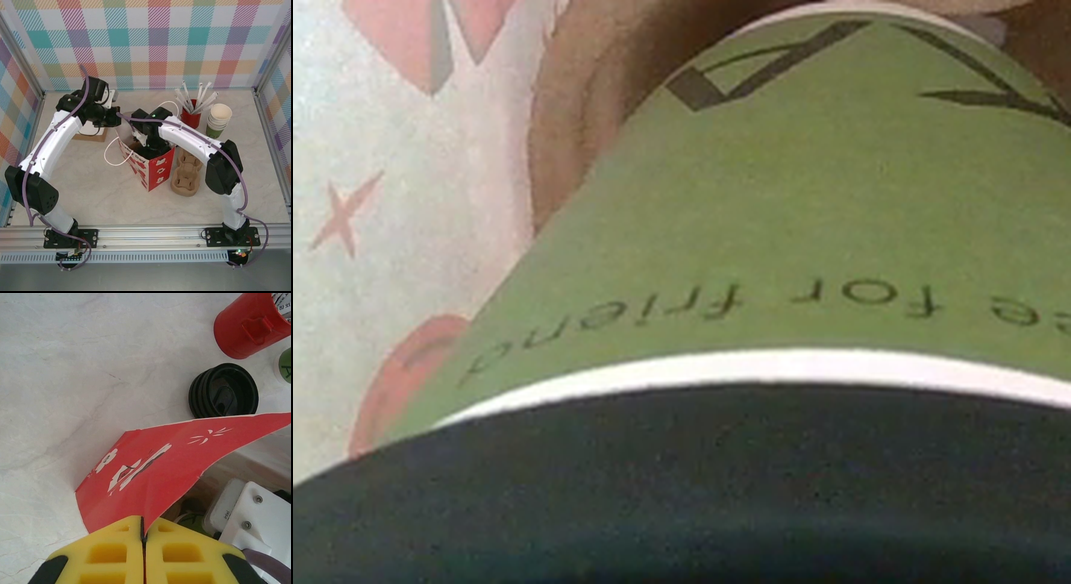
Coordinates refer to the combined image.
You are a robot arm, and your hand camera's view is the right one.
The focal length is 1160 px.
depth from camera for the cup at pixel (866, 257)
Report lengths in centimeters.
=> 7.1 centimeters.
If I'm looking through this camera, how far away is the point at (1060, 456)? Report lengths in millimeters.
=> 52 millimeters.
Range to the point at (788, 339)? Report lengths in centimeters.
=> 6.2 centimeters.
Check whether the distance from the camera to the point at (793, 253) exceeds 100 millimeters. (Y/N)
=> N.
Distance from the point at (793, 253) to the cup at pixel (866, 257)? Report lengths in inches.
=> 0.2 inches.
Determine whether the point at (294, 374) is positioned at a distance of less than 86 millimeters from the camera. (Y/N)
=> N.
